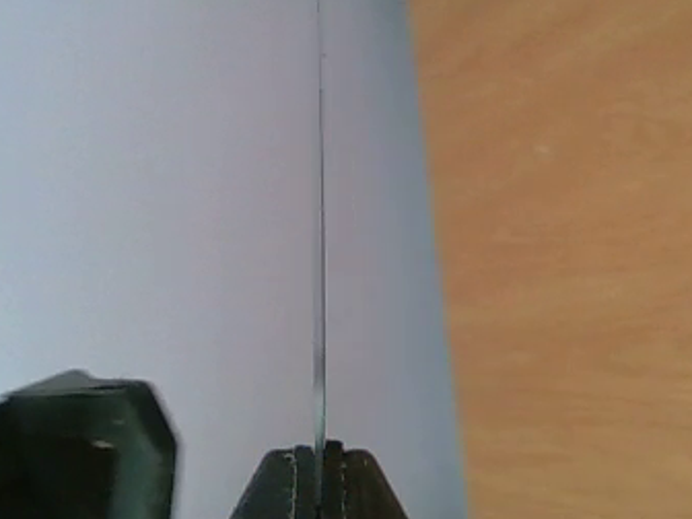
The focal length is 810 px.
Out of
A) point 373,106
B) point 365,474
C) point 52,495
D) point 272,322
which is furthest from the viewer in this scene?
point 373,106

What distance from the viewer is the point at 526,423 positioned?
684 millimetres

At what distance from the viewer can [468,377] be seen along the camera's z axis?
771 mm

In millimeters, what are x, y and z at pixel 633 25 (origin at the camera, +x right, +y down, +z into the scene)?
(189, -154, 530)

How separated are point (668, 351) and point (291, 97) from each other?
0.487m

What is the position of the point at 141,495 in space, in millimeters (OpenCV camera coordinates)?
(-40, 45, 158)

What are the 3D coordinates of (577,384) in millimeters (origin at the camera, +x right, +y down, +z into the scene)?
(171, 91, 614)

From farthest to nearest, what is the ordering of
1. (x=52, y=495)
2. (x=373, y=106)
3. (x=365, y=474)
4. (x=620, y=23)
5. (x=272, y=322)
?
(x=373, y=106) > (x=272, y=322) > (x=620, y=23) > (x=52, y=495) > (x=365, y=474)

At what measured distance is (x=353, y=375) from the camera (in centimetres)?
84.5

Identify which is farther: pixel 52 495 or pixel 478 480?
pixel 478 480

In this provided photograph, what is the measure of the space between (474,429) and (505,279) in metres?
0.156

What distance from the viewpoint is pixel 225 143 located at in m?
0.830

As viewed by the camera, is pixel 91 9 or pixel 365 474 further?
pixel 91 9

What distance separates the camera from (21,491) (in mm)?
200

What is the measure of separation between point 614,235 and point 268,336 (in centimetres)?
37.8

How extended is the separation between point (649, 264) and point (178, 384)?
45.1 centimetres

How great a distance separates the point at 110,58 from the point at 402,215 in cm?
34.9

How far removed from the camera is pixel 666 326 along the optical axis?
524mm

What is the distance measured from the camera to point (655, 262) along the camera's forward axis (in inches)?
20.76

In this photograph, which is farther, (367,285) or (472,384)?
(367,285)

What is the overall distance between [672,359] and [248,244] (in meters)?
0.437

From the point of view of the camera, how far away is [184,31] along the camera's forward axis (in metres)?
0.830

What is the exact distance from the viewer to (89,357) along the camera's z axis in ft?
2.482
